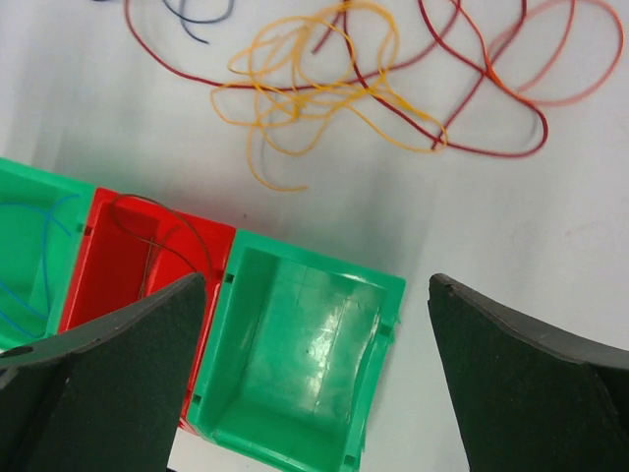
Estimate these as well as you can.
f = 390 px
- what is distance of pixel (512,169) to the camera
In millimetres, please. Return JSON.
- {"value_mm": 307}
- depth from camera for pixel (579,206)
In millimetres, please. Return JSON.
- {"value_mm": 296}
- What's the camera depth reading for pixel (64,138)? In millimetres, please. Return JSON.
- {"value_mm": 393}
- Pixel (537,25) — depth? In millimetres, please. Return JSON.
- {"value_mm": 307}
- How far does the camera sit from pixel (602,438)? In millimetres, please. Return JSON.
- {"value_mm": 61}
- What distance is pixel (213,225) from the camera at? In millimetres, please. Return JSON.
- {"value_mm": 269}
